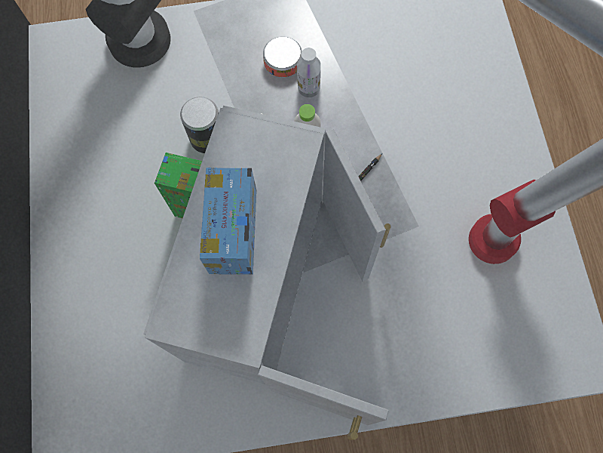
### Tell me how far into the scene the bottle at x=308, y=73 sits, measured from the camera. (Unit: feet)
4.1ft

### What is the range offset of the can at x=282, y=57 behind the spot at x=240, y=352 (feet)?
1.5ft

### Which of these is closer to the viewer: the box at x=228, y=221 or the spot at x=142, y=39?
The box at x=228, y=221

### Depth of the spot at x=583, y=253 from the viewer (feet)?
6.3ft

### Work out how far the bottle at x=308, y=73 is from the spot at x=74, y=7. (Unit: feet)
4.5ft

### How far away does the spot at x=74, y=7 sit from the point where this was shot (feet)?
7.3ft

